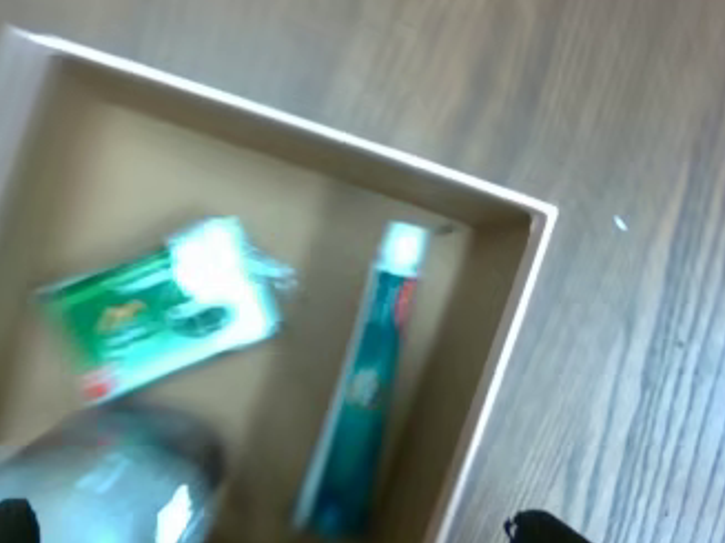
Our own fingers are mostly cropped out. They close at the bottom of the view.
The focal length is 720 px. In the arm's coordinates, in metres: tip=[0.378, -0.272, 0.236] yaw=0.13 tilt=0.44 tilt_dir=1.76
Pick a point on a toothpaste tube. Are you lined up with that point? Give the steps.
Toothpaste tube: at (342, 477)
Going straight down, the gripper lands at: (290, 339)
Error right in the image: about 0.025 m
Error up in the image: about -0.063 m
Image right, in the arm's axes = (cos(yaw), sin(yaw)) = (cos(0.13), sin(0.13)) = (0.992, 0.130)
Image up, in the arm's axes = (-sin(yaw), cos(yaw)) = (-0.130, 0.992)
Move = error right * image right + error up * image up = 0.025 * (0.992, 0.130) + (-0.063) * (-0.130, 0.992) = (0.033, -0.059) m
Target = tip + move = (0.378, -0.272) + (0.033, -0.059) = (0.411, -0.331) m
Length of the move = sqrt(0.033^2 + (-0.059)^2) = 0.068 m
Lined up (within 0.02 m)? 0.068 >= 0.02, so no
